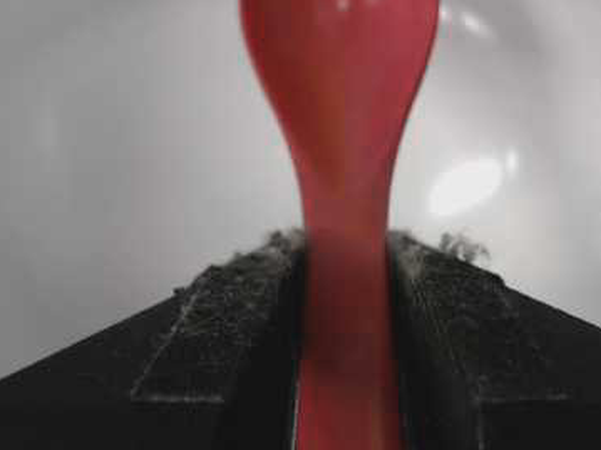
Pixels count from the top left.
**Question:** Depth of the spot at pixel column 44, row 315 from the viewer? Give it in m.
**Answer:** About 0.232 m

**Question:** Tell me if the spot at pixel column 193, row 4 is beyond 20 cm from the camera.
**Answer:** Yes

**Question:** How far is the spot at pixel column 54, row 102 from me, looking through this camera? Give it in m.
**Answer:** About 0.241 m

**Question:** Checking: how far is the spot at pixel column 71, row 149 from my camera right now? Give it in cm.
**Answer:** About 24.5 cm

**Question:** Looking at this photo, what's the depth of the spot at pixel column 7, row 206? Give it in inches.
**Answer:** About 9.2 in

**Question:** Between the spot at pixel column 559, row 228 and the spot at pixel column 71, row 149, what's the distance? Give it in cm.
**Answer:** About 11.0 cm

